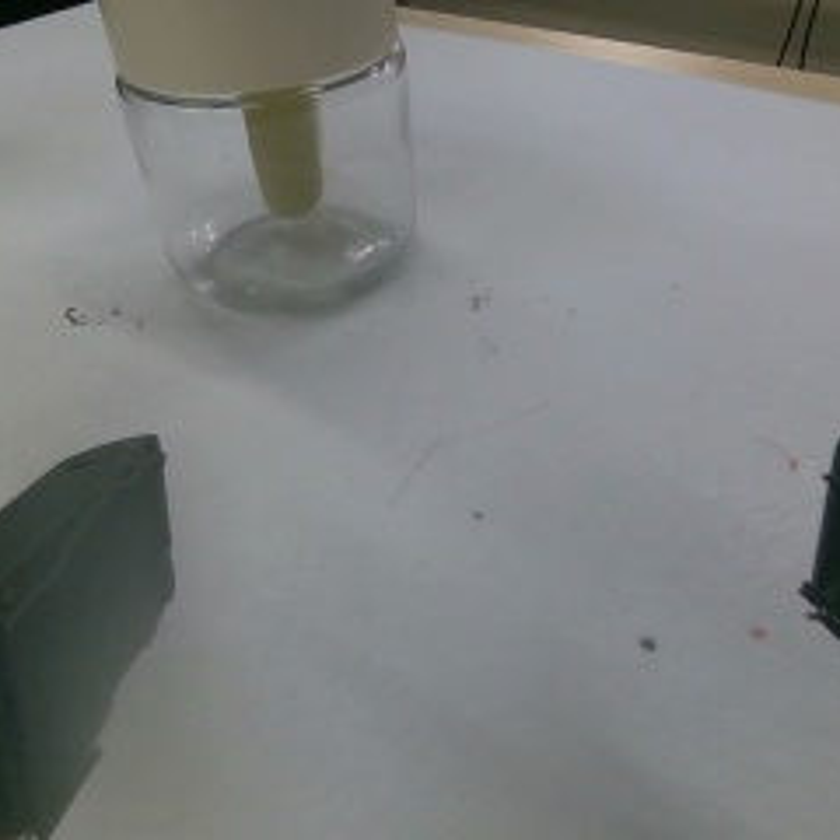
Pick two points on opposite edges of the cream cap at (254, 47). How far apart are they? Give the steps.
Real size ≈ 7.2 cm
Endpoints: (113, 47), (390, 47)
Size in the image = 390 - 113 = 277 px
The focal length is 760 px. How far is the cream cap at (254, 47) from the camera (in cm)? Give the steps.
Depth = focal length * real size / size in the image = 760 * 7.2 / 277 = 19.8 cm
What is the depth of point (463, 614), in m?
0.157
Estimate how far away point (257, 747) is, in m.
0.139
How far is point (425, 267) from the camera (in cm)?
25.8
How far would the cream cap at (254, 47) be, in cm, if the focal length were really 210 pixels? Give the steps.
Depth = focal length * real size / size in the image = 210 * 7.2 / 277 = 5.5 cm
